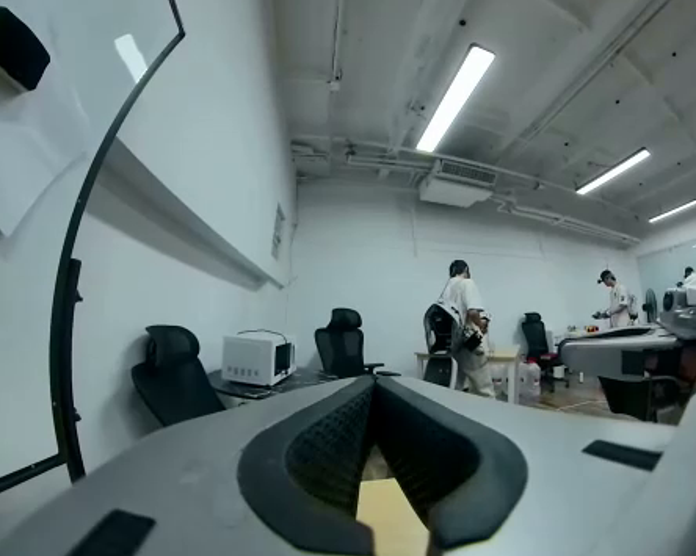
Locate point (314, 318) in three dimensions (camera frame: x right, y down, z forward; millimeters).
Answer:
(-422, 510, 2948)

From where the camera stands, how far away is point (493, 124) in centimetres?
230.0

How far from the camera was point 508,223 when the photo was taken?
3456mm

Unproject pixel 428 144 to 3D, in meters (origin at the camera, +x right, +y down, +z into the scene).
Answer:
(0.795, -1.337, 2.076)

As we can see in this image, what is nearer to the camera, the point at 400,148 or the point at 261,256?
the point at 261,256

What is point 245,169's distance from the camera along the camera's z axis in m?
1.335

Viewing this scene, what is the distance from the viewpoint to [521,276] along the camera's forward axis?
328.1 cm

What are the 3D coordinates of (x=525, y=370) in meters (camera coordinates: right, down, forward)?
(2.310, 1.266, 2.549)

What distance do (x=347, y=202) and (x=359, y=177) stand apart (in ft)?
1.502

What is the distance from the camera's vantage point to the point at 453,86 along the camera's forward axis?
1.377 meters

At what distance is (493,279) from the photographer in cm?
322.9

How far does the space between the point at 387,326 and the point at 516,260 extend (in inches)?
95.77

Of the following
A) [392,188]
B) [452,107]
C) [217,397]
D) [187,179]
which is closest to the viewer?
[187,179]

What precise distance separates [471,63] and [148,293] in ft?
7.472

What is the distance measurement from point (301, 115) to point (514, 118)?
8.328 ft

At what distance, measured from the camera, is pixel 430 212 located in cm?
335.3

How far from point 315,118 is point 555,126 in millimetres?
3167

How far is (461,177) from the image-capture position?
2672 millimetres

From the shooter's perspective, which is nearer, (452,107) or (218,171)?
(218,171)

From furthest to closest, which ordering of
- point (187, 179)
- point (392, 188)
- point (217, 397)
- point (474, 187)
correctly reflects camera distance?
point (392, 188) → point (474, 187) → point (217, 397) → point (187, 179)

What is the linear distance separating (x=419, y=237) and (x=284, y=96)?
2439mm

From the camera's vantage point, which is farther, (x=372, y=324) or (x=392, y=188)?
(x=392, y=188)

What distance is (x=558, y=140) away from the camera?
234.9 cm
